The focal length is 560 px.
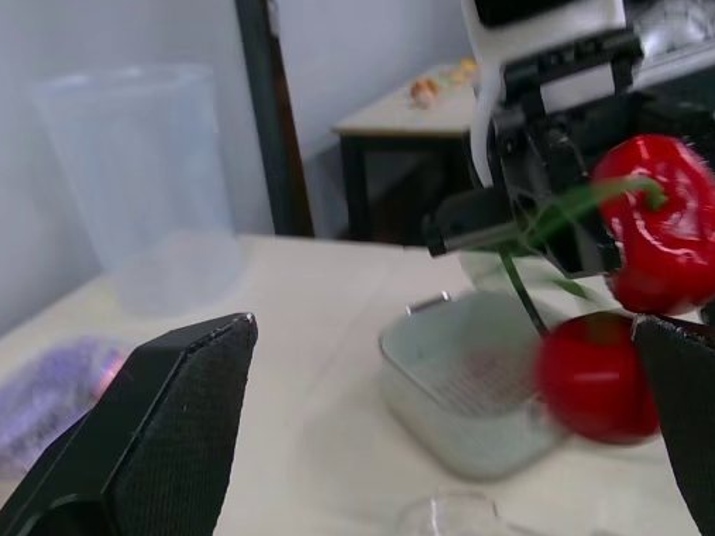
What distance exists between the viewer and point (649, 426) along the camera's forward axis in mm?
98

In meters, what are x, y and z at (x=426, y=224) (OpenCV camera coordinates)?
(0.021, -0.013, 0.165)

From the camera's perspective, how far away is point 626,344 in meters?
0.100

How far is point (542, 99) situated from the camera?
0.516ft

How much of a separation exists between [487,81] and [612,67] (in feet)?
0.117

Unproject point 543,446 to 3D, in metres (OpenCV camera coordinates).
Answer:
(0.145, 0.139, 0.418)

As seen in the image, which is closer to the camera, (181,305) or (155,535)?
(155,535)

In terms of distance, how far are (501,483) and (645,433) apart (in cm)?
33.3

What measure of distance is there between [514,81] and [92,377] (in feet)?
1.558

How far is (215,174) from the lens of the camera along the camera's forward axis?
0.685 metres

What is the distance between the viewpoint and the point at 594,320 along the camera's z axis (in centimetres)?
10.8

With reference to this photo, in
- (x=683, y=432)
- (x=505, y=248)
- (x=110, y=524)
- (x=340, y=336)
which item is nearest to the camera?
(x=110, y=524)

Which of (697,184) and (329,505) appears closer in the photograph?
(697,184)

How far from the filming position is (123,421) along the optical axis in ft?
0.210

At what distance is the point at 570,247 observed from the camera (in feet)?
0.347

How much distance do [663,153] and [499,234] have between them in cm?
6.3

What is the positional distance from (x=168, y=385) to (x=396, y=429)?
1.358 ft

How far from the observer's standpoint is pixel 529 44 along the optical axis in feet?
0.530

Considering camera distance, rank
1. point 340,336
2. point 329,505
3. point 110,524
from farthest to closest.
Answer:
1. point 340,336
2. point 329,505
3. point 110,524

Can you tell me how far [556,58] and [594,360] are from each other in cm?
9.8

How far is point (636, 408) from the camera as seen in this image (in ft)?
0.318

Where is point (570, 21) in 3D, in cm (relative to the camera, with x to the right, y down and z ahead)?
(6.1, -7.1, 15.8)

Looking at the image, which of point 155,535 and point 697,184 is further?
point 697,184
